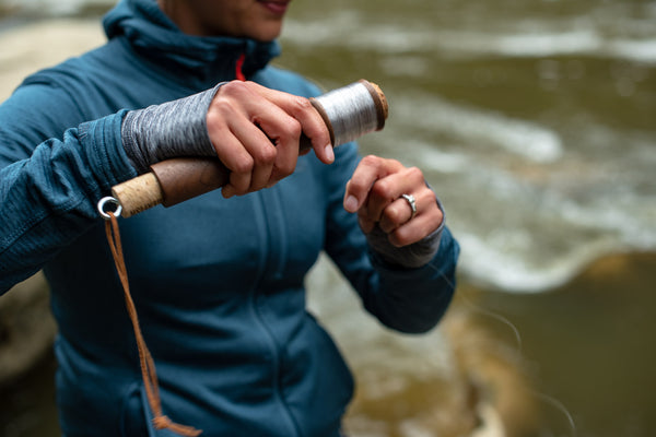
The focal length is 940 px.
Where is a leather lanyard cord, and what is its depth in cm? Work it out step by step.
Position in the image: (138, 337)
Edges: (107, 212), (173, 430)
Size in pixels = √((173 − 107)² + (430 − 212)²) = 228 px
Actual size ≈ 19.9 cm
Distance = focal length × actual size / size in pixels = 940 × 19.9 / 228 = 82.0 cm
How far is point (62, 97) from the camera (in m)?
0.847
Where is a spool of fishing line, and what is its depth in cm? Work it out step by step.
Position in the image: (211, 174)
Edges: (117, 202), (386, 99)
Size in pixels = √((386 − 117)² + (202 − 99)²) = 288 px
Actual size ≈ 22.9 cm
Distance = focal length × actual size / size in pixels = 940 × 22.9 / 288 = 74.7 cm
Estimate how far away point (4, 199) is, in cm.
73.4
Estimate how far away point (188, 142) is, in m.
0.737
